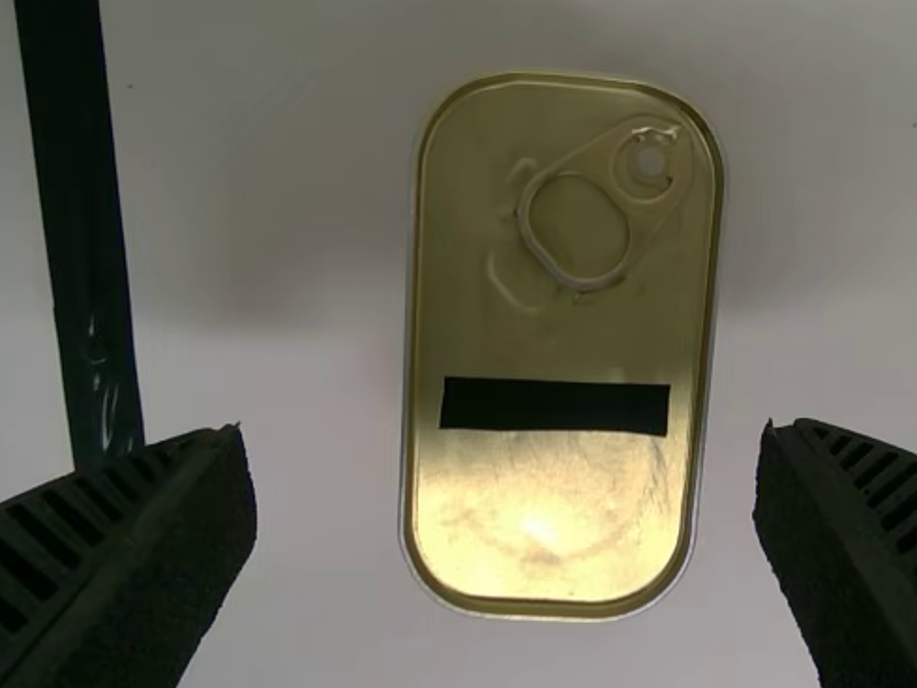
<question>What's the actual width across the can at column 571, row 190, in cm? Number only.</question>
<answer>6</answer>
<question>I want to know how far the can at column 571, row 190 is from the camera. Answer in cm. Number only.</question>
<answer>13</answer>
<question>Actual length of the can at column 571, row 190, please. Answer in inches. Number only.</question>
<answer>4</answer>
